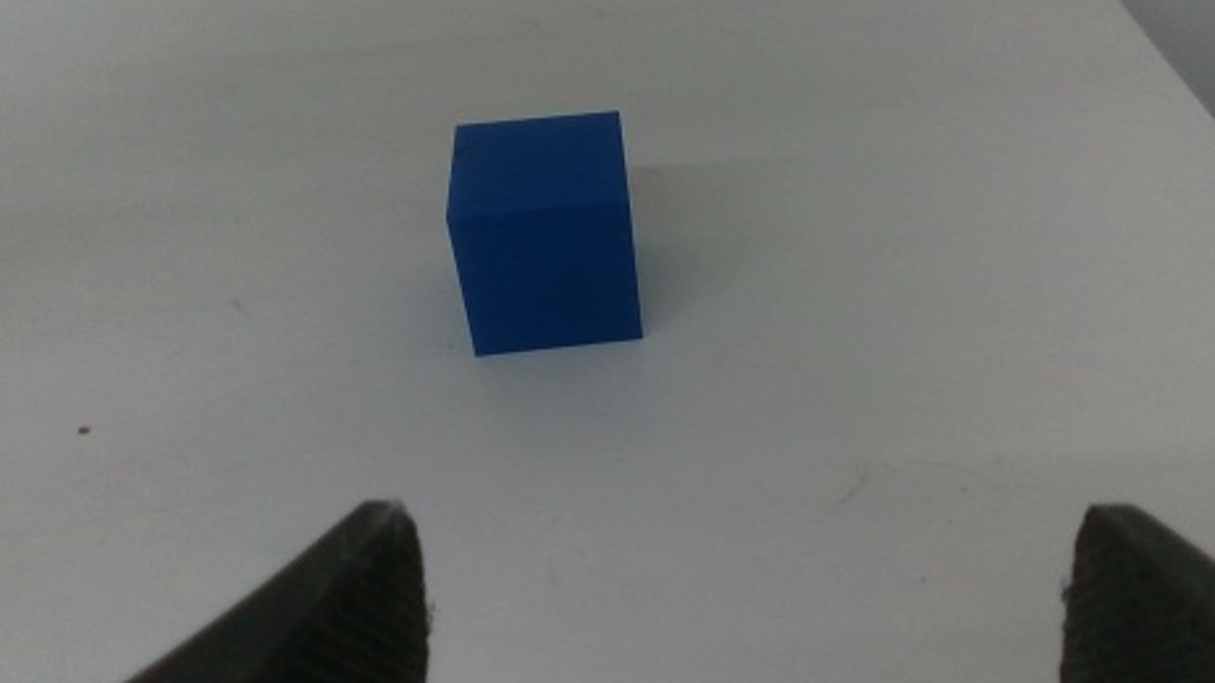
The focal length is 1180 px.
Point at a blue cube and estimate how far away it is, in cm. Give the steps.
Location: (544, 232)
Edge pixels: (529, 120), (552, 348)
Size in pixels = √((552 - 529)² + (348 - 120)²) = 229 px
True size ≈ 6.9 cm
Depth = focal length × true size / size in pixels = 1180 × 6.9 / 229 = 35.6 cm
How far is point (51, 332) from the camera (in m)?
0.375
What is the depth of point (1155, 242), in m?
0.383
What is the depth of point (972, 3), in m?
0.536
